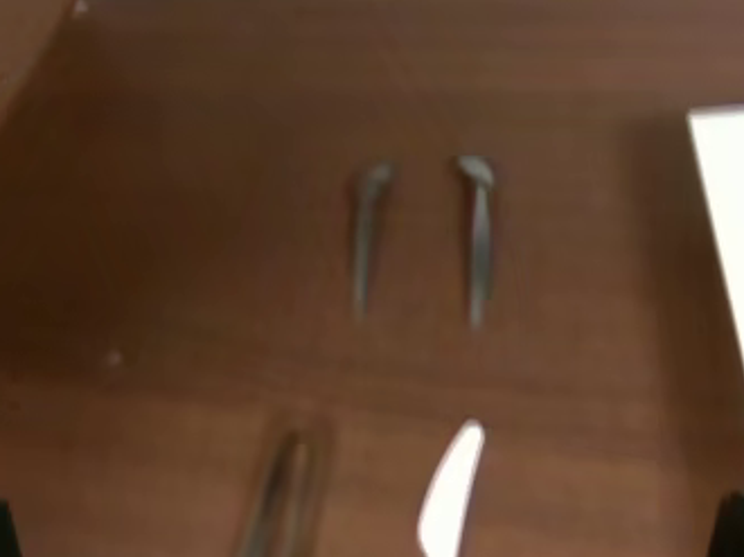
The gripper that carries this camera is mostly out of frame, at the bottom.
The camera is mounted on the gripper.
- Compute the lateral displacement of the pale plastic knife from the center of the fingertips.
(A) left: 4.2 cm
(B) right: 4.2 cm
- (B)
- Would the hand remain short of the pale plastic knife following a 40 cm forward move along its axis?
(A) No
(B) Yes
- (A)
